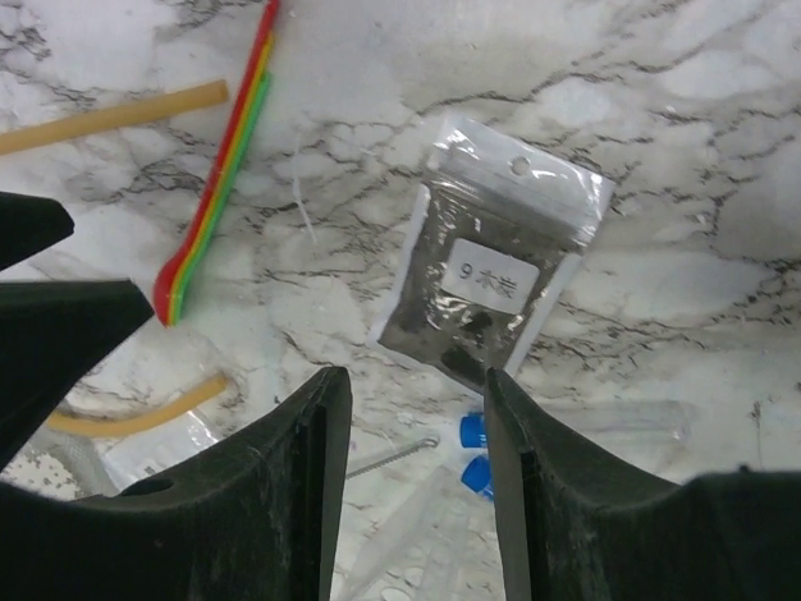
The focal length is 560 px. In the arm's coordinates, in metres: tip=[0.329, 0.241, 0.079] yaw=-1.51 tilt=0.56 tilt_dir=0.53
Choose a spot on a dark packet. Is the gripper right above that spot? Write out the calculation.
Dark packet: pixel (490, 276)
Going straight down, the gripper lands at: (466, 304)
Error right in the picture ≈ 0.010 m
Error up in the picture ≈ 0.012 m
Picture right, in the arm's axes = (cos(yaw), sin(yaw)) = (cos(-1.51), sin(-1.51)) = (0.061, -0.998)
Picture up, in the arm's axes = (-sin(yaw), cos(yaw)) = (0.998, 0.061)
Move = error right · picture right + error up · picture up = 0.010 · (0.061, -0.998) + 0.012 · (0.998, 0.061) = (0.013, -0.009) m
Target = tip + move = (0.329, 0.241) + (0.013, -0.009) = (0.342, 0.232) m
Length of the move = √(0.013² + (-0.009)²) = 0.016 m
Lined up (within 0.02 m)? 0.016 < 0.02, so yes
